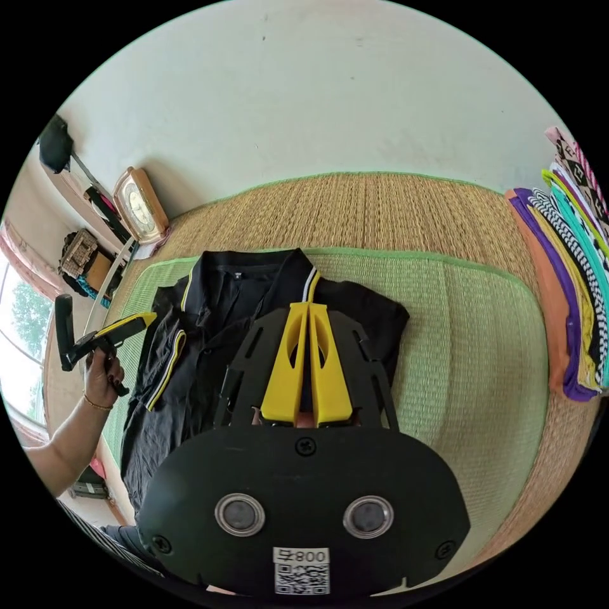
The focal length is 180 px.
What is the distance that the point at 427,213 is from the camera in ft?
0.961

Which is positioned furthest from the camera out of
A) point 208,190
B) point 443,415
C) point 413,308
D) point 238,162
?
point 208,190

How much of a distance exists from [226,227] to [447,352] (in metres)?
0.618

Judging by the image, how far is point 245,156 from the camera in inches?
16.51

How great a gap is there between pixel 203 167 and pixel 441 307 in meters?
0.808

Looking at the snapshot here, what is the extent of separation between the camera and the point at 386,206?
33.2cm

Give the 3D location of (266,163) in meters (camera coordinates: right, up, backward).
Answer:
(-0.108, 0.464, -0.439)

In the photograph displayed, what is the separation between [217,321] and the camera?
327 millimetres

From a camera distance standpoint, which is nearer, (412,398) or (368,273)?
(412,398)

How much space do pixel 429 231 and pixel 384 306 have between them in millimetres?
206

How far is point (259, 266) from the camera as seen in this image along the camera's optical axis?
32.9 centimetres

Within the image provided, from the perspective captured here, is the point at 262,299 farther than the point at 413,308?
Yes

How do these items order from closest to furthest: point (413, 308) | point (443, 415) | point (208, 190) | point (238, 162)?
1. point (443, 415)
2. point (413, 308)
3. point (238, 162)
4. point (208, 190)

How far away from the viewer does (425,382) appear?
0.192 metres

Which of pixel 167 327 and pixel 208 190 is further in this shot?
pixel 208 190

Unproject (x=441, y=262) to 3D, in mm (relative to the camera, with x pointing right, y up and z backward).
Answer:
(240, 82, -241)

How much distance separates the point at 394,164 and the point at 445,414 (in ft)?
1.885

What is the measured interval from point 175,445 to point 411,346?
0.455m

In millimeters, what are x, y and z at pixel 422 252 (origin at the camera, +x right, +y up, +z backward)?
(216, 104, -262)

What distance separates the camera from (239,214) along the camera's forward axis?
0.494 metres

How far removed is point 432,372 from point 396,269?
17.1cm

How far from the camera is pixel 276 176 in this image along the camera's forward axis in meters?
0.484

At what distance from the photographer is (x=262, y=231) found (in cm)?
41.8
